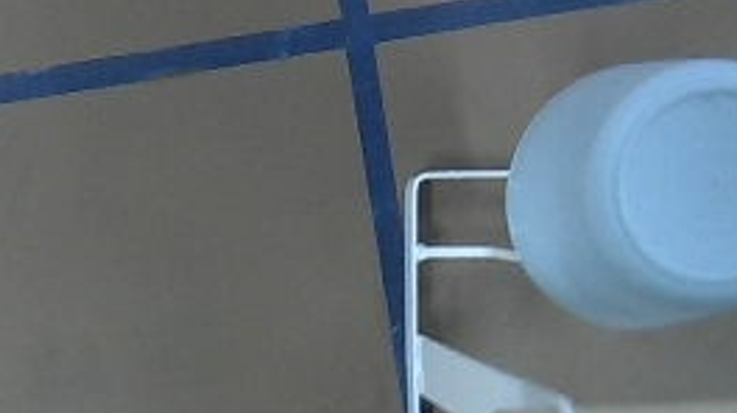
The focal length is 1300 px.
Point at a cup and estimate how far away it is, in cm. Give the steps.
Location: (668, 196)
Endpoints: (657, 62), (683, 323)
Size in the image = sqrt((683 - 657)^2 + (323 - 62)^2) = 262 px
True size ≈ 6.2 cm
Depth = focal length * true size / size in the image = 1300 * 6.2 / 262 = 30.8 cm
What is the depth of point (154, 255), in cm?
45.1
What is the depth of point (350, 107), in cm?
45.0
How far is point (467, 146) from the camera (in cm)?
45.4
